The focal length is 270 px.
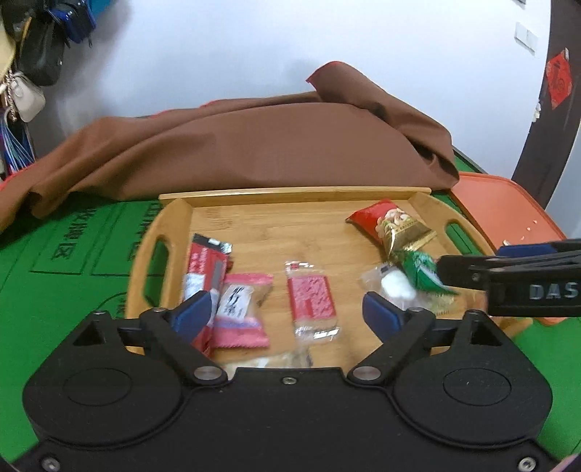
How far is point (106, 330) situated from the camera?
74mm

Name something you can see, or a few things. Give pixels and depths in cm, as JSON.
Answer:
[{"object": "bunched brown cloth", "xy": [254, 145], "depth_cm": 35.8}, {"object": "red bar", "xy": [205, 265], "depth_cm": 21.5}, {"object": "pink candy", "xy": [240, 305], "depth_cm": 19.0}, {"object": "red cracker packet", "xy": [311, 298], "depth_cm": 22.2}, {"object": "wooden tray", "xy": [291, 193], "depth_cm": 33.1}]

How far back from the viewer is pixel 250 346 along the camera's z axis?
176 millimetres

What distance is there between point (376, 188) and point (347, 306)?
0.622 feet

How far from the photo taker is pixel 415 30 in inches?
25.53

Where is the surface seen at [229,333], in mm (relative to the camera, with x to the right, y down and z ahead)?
(-42, 74, 179)

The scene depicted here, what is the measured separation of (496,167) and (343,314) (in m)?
1.332

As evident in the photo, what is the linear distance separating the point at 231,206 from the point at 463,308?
0.937 ft

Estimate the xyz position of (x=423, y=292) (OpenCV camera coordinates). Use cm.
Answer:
(12.0, 5.7, 21.6)

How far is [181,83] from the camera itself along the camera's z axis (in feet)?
2.322

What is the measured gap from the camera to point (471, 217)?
1.167 feet

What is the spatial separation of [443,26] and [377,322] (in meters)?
1.034

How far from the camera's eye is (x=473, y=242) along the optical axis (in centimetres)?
26.9

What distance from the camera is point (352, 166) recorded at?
1.244ft

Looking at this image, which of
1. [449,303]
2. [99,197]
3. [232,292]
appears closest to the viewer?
[232,292]

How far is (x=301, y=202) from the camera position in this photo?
34.0 centimetres

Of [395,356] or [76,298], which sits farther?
[76,298]

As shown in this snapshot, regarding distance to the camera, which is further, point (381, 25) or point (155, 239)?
point (381, 25)
